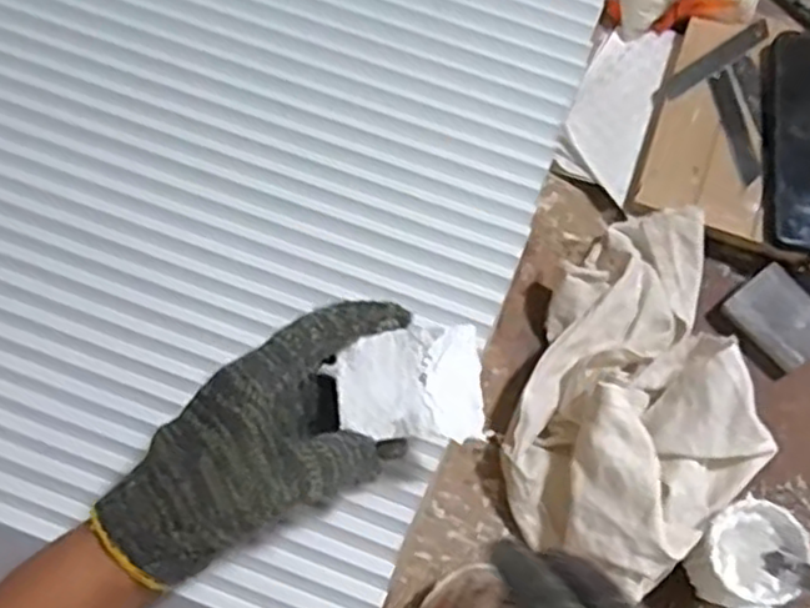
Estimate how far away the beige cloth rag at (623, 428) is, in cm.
54.4
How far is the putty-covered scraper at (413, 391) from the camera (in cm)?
41.0
